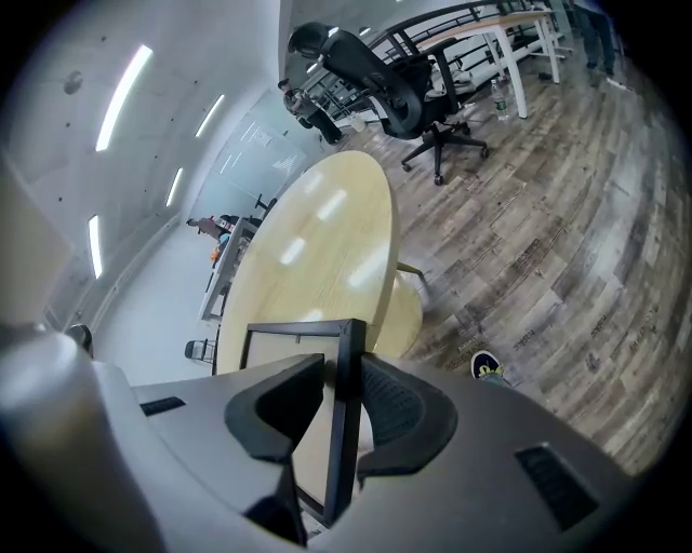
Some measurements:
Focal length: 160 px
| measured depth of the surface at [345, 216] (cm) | 17.9 |
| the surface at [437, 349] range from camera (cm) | 63.6 |
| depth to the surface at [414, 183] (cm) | 110.1 |
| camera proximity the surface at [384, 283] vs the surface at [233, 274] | surface at [384, 283] |
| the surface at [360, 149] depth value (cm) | 201.3 |
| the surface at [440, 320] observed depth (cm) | 67.8 |
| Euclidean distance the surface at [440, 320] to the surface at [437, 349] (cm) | 13.3 |
